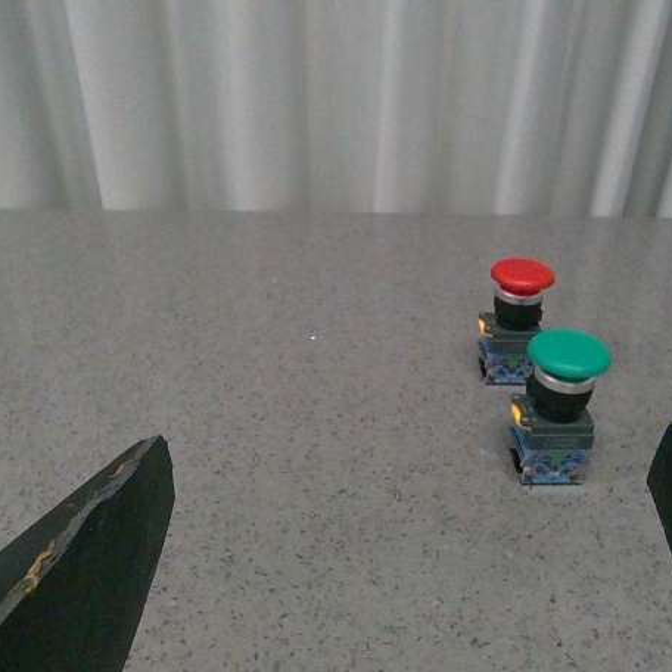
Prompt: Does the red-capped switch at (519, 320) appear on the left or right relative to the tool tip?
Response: Right!

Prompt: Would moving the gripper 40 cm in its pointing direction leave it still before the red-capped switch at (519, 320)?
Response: Nope

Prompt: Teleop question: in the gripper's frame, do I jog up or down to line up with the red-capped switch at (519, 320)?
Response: Down

